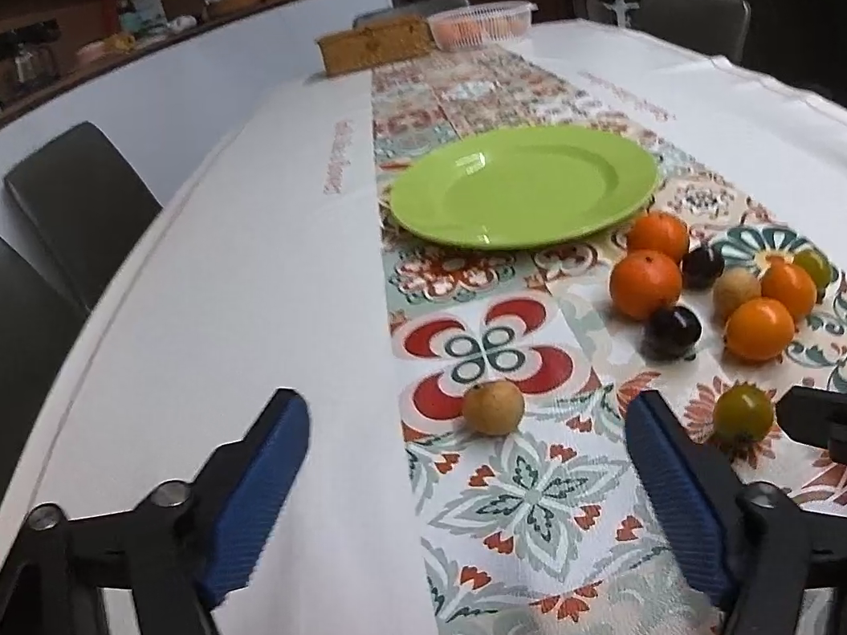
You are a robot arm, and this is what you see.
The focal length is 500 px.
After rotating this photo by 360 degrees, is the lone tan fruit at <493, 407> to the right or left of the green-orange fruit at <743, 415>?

left

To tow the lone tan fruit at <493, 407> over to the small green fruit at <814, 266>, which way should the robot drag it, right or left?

right

